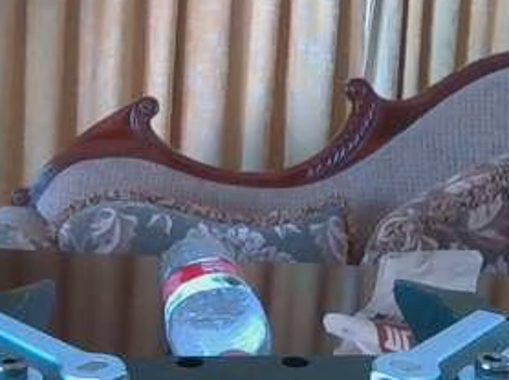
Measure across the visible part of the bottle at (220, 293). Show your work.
Actual size ~ 6.4 cm
Opposite edges: (161, 297), (253, 291)
Apparent size = sqrt((253 - 161)**2 + (297 - 291)**2) = 92 px
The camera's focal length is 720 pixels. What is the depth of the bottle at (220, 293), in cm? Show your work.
Depth = focal length * actual size / apparent size = 720 * 6.4 / 92 = 50.1 cm
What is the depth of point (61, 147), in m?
2.440
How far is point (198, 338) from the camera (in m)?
0.486
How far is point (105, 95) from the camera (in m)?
2.430
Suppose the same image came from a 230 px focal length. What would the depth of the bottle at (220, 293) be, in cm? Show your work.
Depth = focal length * actual size / apparent size = 230 * 6.4 / 92 = 16.0 cm
